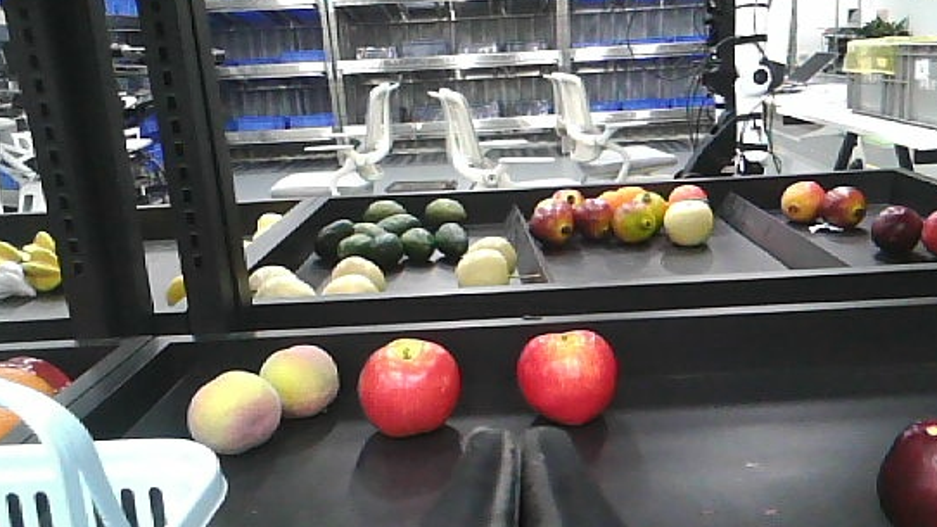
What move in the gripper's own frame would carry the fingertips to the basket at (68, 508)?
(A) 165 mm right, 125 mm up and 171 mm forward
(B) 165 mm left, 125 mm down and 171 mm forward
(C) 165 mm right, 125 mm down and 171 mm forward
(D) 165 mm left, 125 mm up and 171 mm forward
(B)
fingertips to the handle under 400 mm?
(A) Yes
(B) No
(A)
